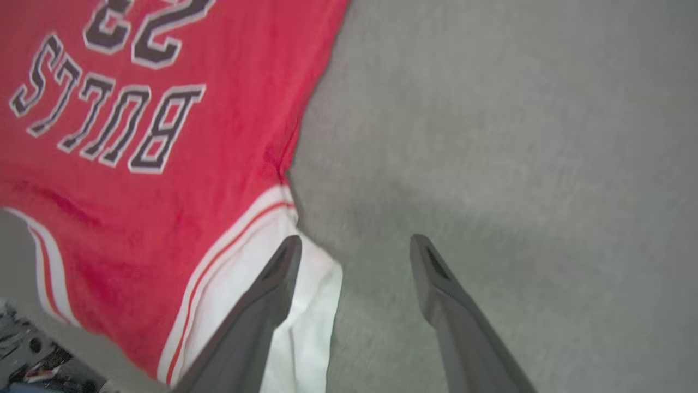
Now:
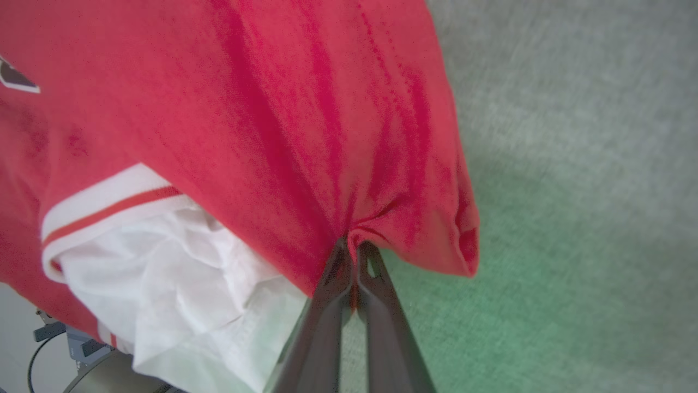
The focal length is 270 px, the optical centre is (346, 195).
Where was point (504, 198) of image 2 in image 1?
[472, 268]
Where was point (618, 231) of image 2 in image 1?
[534, 290]
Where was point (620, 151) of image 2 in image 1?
[531, 245]
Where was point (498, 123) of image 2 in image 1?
[468, 226]
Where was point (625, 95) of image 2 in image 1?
[531, 216]
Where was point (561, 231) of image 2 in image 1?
[504, 288]
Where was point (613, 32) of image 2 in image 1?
[523, 185]
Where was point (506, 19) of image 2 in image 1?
[470, 174]
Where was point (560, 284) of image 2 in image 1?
[506, 321]
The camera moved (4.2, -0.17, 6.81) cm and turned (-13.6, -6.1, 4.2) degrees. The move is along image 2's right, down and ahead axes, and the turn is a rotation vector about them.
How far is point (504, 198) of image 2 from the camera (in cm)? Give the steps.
In image 1: (472, 268)
Lens distortion: small
Without the rotation = (472, 268) rotated by (13.6, 6.1, -4.2) degrees = (507, 194)
Parallax in y = 194 − 198 = -4 px, too small to triangulate
Estimated depth ≈ 9.2 cm
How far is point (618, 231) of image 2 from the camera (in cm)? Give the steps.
In image 1: (534, 290)
Lens distortion: too large to triangulate
Estimated depth ≈ 8.7 cm
